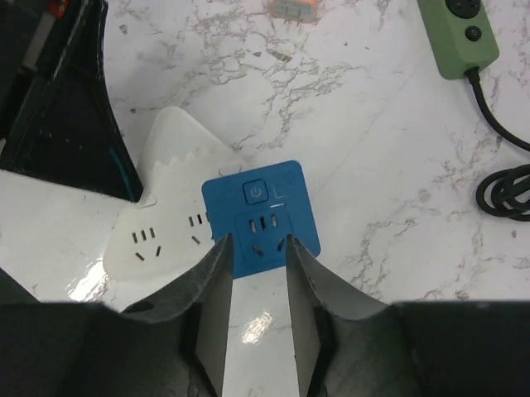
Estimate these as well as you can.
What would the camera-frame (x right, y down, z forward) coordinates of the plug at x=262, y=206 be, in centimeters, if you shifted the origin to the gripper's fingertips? (0.1, -1.6, 5.7)
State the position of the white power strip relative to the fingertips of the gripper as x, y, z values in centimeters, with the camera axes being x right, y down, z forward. (-7.3, 0.5, 9.0)
